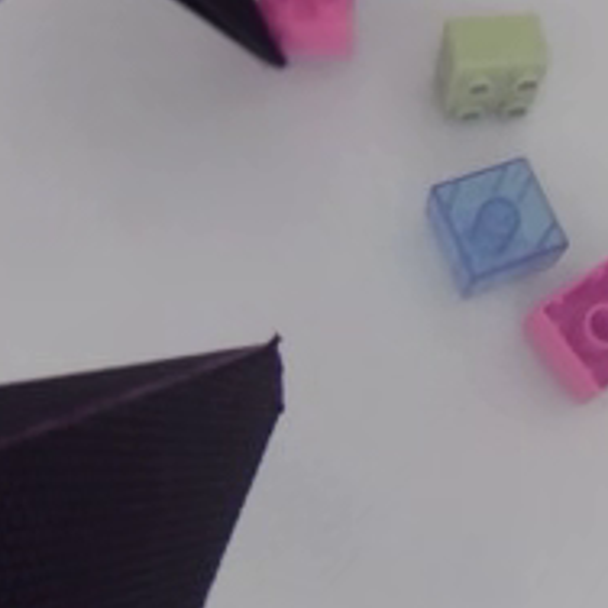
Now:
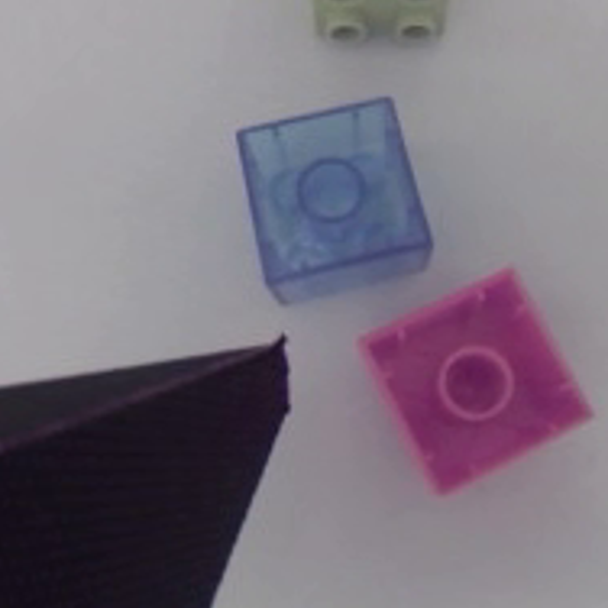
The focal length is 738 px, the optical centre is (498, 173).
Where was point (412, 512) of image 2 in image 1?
[567, 421]
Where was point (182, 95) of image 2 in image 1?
[359, 165]
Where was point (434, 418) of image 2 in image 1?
[587, 348]
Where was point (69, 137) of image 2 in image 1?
[276, 201]
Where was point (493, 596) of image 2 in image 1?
out of view
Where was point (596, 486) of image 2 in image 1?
out of view
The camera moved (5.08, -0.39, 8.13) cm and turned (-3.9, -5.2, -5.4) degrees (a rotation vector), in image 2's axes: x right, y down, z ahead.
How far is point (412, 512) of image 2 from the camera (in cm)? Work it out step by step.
In image 1: (567, 421)
Lens distortion: too large to triangulate
Depth by eye ~ 13.4 cm
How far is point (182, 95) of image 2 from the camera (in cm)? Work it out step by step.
In image 1: (359, 165)
Lens distortion: too large to triangulate
Depth by eye ~ 16.0 cm
